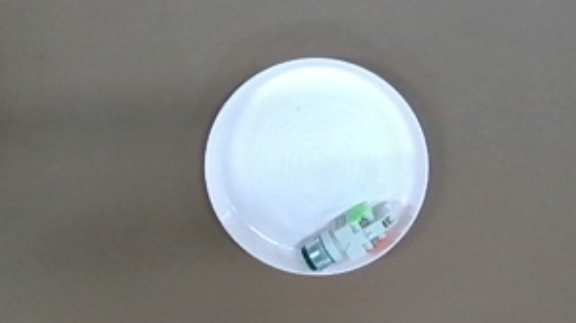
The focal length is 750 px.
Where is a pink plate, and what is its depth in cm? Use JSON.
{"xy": [294, 128], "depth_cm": 62.6}
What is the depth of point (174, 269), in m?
0.652
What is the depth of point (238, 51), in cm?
61.5
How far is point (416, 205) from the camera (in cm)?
62.6
